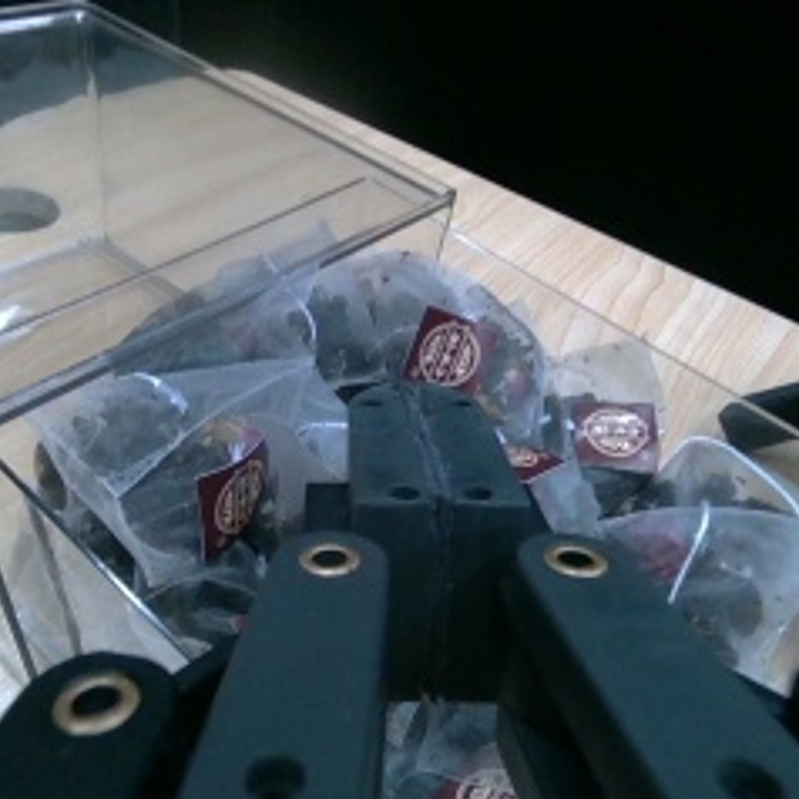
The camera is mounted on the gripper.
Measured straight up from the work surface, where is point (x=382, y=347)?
It's 3.6 in up.
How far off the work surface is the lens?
It's 8.2 in up.
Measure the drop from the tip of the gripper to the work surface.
The tips are 5.0 in up.
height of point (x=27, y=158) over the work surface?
Its height is 2.2 in.
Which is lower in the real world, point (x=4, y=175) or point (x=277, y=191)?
Point (x=4, y=175) is lower.
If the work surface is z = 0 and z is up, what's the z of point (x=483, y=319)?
It's 4.2 in up.
